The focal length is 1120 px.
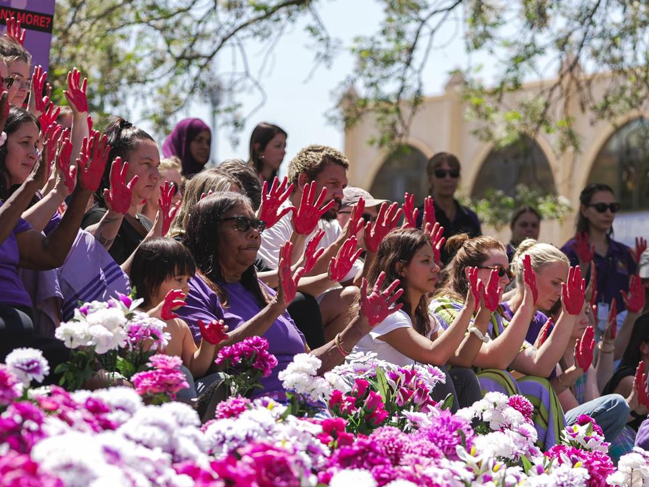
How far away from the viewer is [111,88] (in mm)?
11042

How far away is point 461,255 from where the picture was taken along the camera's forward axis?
636 centimetres

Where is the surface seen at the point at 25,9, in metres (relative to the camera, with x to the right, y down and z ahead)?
(-1.79, -1.40, 6.64)

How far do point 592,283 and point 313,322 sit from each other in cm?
253

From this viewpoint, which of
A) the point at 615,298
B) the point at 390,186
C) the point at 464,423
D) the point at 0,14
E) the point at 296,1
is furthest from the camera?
the point at 390,186

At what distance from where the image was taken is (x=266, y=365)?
415 centimetres

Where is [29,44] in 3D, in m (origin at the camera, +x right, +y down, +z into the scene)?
(-1.77, -1.19, 6.65)

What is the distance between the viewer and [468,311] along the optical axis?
17.5 ft

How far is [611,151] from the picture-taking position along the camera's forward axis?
28.7 meters

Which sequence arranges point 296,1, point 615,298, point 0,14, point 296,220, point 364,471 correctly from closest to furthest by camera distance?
point 364,471 < point 296,220 < point 0,14 < point 615,298 < point 296,1

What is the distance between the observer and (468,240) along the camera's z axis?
6465 mm

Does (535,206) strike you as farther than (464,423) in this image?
Yes

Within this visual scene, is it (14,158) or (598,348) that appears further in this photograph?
(598,348)

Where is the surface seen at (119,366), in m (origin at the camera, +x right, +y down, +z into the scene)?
(-0.72, 0.44, 3.93)

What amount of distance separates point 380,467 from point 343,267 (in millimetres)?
1813

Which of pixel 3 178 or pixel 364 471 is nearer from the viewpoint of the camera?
pixel 364 471

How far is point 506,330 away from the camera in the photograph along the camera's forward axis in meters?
5.75

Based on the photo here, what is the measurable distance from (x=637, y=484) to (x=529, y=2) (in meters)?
6.74

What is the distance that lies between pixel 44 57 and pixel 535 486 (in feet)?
13.3

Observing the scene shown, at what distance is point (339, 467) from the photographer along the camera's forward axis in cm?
353

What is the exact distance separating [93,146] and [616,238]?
26.0 m

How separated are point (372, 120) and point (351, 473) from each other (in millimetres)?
26673

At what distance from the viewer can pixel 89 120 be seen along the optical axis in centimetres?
492
